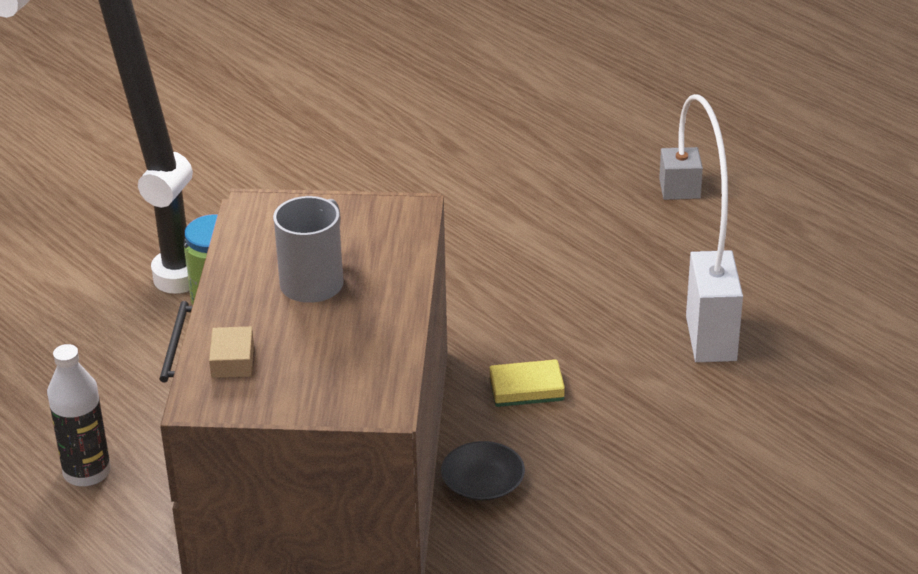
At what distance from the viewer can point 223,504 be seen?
2307 mm

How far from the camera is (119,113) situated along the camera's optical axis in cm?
325.9

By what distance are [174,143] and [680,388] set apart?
98.7 centimetres

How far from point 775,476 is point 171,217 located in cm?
92.9

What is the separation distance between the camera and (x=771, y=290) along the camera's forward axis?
285.8 cm

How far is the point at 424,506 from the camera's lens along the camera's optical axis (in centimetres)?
239.7

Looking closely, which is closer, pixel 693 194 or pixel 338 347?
pixel 338 347

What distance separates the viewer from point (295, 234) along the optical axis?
2349 millimetres

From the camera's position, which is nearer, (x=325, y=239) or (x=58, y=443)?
(x=325, y=239)

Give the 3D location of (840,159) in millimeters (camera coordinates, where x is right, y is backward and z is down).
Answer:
(608, -3121, -203)

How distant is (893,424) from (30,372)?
1.19 meters

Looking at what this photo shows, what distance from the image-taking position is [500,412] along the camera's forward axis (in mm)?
2654

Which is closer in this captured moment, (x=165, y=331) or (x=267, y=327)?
(x=267, y=327)

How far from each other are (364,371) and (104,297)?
699 mm

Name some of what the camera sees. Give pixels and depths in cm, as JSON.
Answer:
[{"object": "bottle", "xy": [77, 420], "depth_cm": 248.4}, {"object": "bowl", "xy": [483, 470], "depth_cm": 256.0}]

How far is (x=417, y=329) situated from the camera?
2.37 meters

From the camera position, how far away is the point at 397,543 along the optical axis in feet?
7.64

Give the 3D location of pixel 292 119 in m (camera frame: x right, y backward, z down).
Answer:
(-0.276, -3.237, -0.277)
